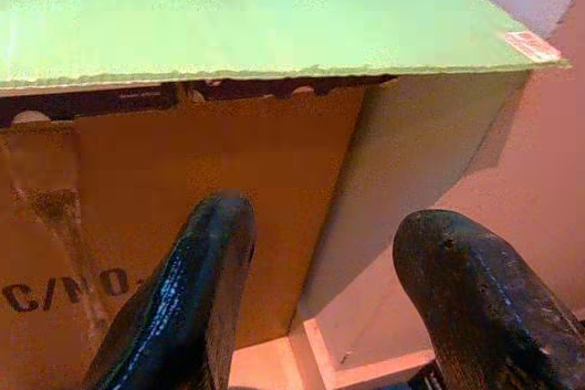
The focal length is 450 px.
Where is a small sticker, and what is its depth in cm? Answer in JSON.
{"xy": [532, 45], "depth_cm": 25.4}
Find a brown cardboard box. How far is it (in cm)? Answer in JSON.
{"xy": [11, 324], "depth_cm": 46.4}
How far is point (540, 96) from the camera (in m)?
0.292
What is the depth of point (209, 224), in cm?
8.1
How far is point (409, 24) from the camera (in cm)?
24.5
